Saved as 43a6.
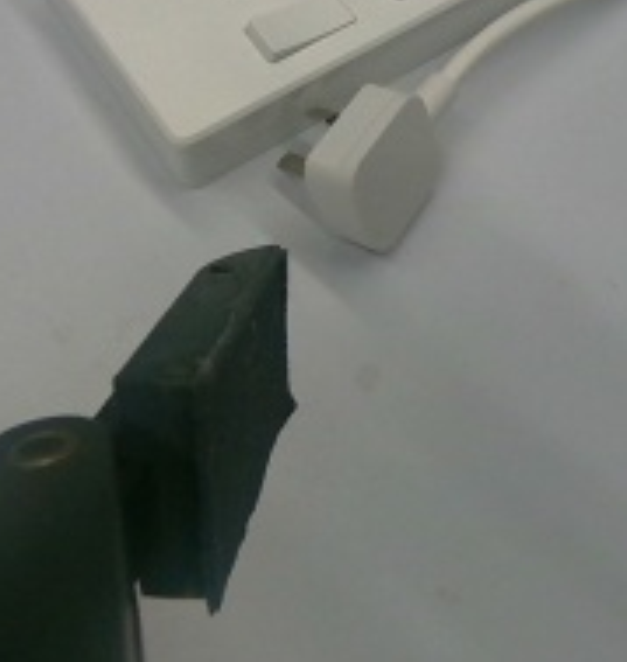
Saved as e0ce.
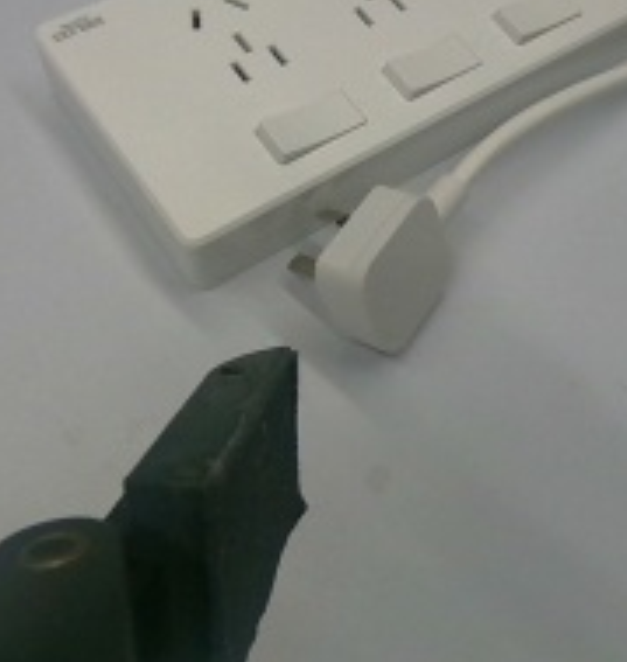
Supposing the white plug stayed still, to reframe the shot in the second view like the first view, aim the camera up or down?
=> down
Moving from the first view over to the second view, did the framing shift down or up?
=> up
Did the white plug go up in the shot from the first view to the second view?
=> no
